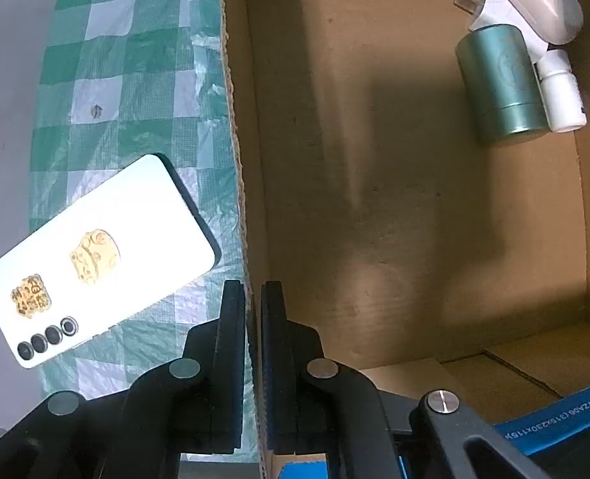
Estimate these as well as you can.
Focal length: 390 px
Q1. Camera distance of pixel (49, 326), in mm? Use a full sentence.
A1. Pixel (49, 326) appears at a camera distance of 204 millimeters.

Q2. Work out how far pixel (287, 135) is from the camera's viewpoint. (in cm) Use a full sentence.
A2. Pixel (287, 135) has a depth from the camera of 20.8 centimeters.

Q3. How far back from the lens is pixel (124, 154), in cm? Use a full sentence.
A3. The depth of pixel (124, 154) is 20.6 centimeters.

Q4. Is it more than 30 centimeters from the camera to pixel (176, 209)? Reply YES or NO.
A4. NO.

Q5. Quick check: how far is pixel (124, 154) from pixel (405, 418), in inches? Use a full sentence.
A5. A straight line from pixel (124, 154) to pixel (405, 418) would be 7.8 inches long.

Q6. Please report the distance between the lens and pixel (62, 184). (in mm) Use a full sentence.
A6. The estimated depth of pixel (62, 184) from the camera is 205 millimeters.

